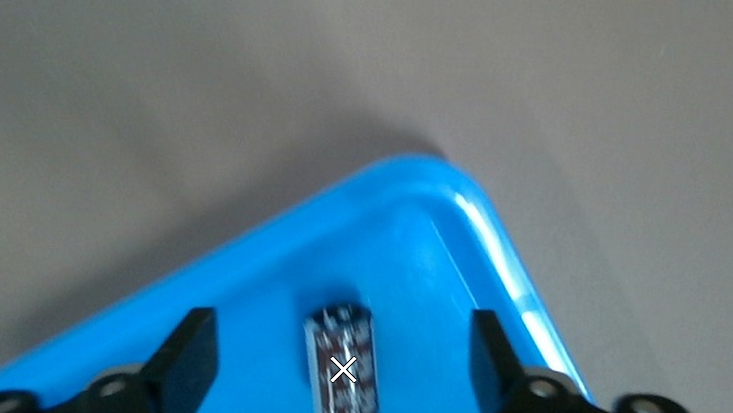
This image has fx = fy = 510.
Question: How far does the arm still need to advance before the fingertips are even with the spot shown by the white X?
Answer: The spot shown by the white X is 4.4 cm ahead.

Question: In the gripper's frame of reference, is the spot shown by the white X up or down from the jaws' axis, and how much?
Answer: Target offset 3.2 cm down.

